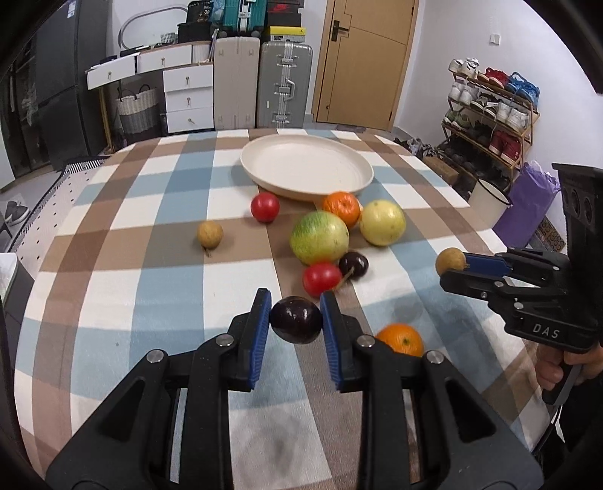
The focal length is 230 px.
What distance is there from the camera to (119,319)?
5.71 inches

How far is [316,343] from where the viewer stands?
16.1 cm

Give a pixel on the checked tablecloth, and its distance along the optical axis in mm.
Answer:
(112, 234), 211 mm

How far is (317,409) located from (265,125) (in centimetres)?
166.8

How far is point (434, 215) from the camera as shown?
30.7cm

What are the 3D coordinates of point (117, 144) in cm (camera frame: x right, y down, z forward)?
(-143.3, -73.9, 135.2)

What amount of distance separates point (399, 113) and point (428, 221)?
242.2cm

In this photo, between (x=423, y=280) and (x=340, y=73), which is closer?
(x=423, y=280)

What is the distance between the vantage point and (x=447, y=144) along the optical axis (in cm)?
139.2

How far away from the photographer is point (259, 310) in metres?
0.10

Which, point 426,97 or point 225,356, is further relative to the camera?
point 426,97

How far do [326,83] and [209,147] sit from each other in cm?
191.9

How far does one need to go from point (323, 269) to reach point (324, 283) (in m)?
0.01

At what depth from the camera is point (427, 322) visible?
0.18 meters

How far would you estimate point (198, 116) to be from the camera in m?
1.36

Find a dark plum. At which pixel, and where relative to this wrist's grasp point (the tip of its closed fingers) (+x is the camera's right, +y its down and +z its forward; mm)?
(296, 320), offset (1, 5, -26)

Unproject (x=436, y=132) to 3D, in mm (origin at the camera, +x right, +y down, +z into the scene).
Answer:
(1287, -940, 1660)

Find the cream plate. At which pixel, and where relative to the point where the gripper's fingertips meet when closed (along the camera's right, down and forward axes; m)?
(263, 166), offset (-0.047, -0.140, 0.208)

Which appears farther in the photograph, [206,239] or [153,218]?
[153,218]

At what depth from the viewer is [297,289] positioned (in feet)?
0.64
